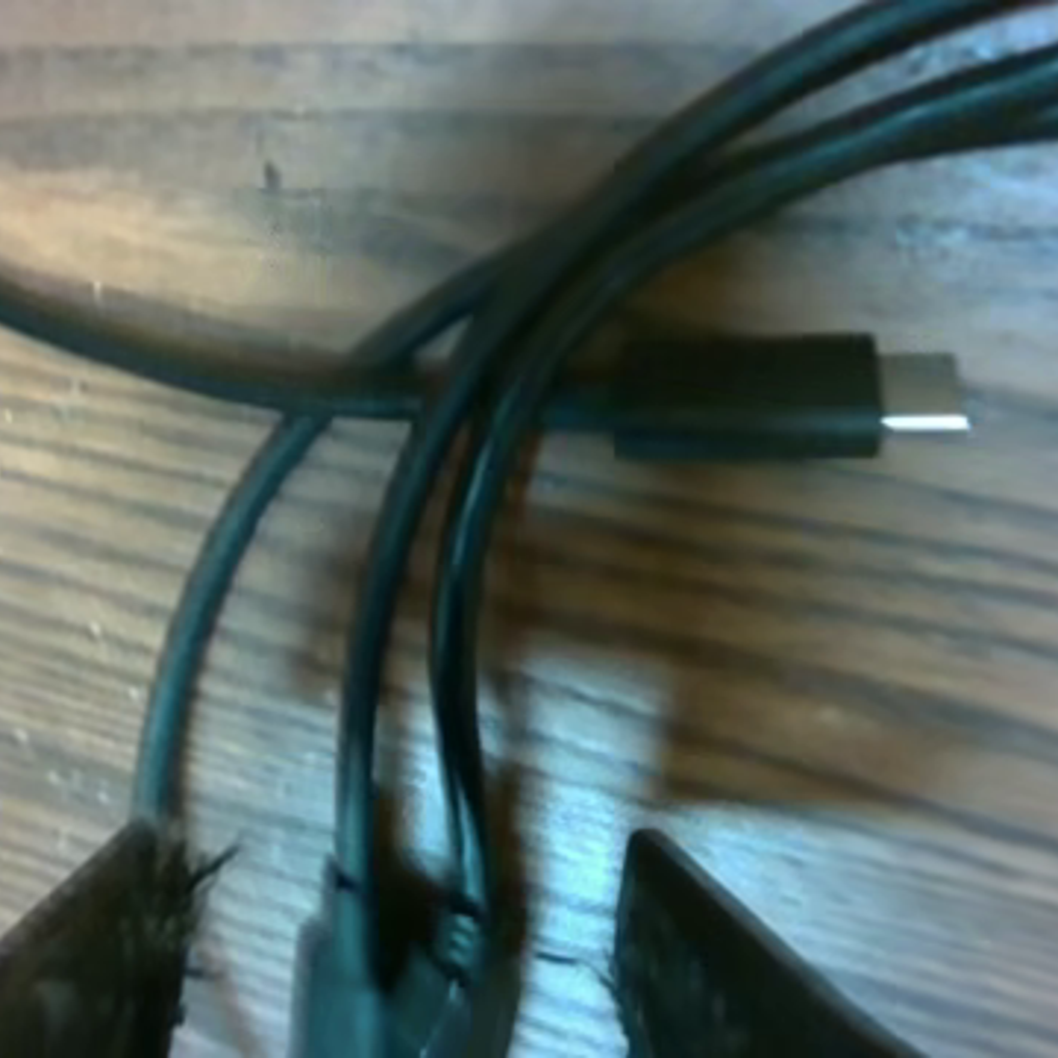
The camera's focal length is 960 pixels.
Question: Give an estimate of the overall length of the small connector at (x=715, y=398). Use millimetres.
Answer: 32 millimeters.

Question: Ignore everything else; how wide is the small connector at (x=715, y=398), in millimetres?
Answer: 11 millimeters.

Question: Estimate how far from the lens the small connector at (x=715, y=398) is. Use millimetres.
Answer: 87 millimeters.

